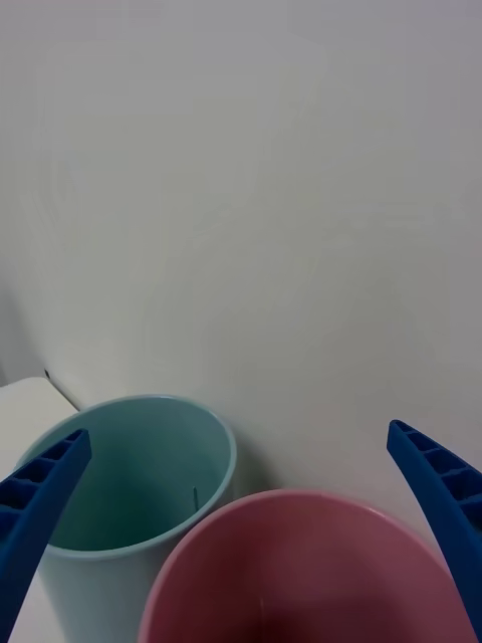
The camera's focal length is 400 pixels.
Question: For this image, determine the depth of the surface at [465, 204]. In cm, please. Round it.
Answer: 18

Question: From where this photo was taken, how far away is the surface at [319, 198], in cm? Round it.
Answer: 23

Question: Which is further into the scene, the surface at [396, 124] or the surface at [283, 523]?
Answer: surface at [283, 523]

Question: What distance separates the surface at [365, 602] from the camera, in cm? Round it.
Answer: 26

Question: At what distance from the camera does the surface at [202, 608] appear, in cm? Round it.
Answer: 24

